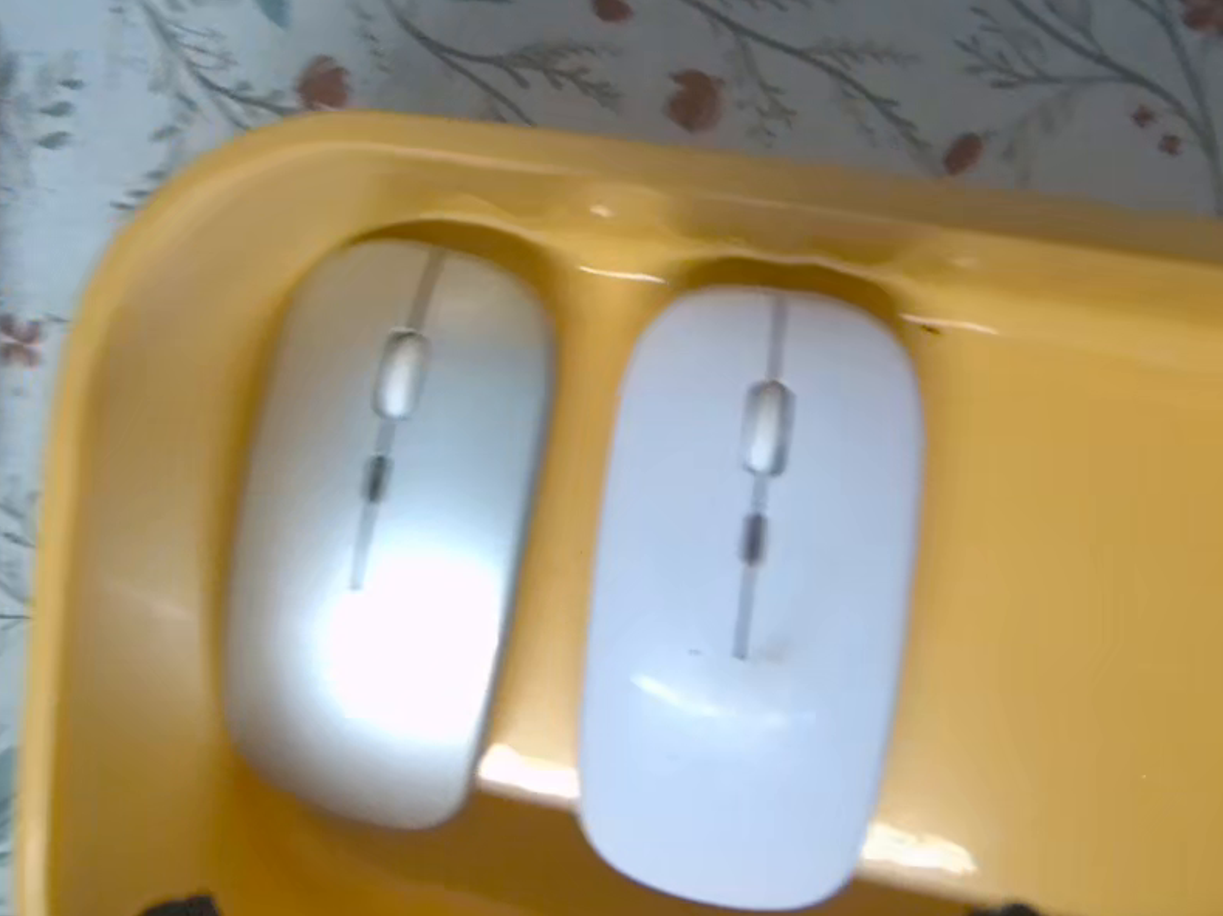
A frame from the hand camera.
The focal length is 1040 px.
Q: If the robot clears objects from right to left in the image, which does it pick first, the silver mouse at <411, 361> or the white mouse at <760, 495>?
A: The white mouse.
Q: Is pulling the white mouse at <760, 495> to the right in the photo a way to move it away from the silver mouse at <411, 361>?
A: Yes.
